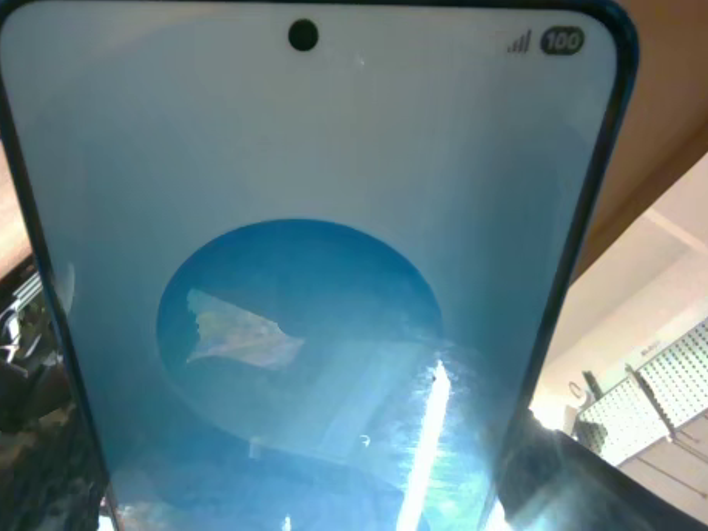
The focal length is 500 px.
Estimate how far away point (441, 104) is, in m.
0.063
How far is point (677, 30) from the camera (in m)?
0.731
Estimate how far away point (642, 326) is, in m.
2.638
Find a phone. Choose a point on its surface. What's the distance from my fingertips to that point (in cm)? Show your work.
Where the fingertips would meet: at (305, 431), depth ≈ 9.5 cm
Phone: at (307, 152), depth ≈ 6.6 cm
Ahead = object depth − fingertip depth = 6.6 − 9.5 = -2.9 cm
Right of the fingertips ≈ 0.1 cm
Down from the fingertips ≈ -4.7 cm
Straight-line distance = √(ahead² + right² + down²) = √((-2.9)² + 0.1² + (-4.7)²) = 5.5 cm
